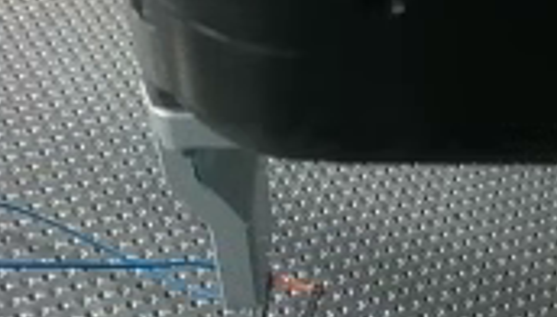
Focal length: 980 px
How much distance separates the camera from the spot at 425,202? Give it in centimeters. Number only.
83.8
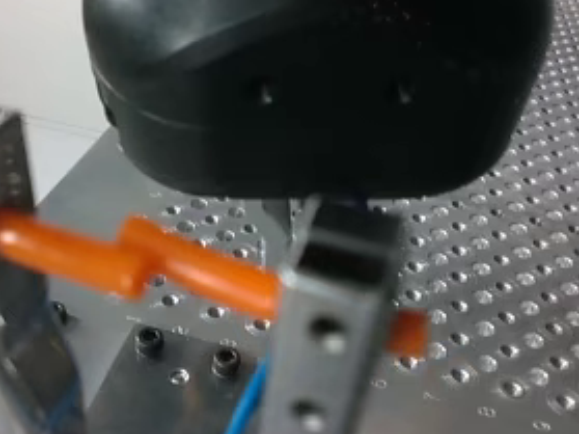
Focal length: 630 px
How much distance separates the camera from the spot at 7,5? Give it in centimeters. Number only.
145.3
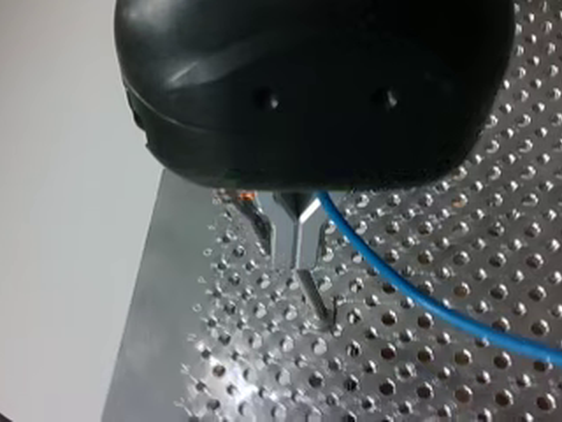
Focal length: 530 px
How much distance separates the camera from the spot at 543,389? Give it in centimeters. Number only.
28.7
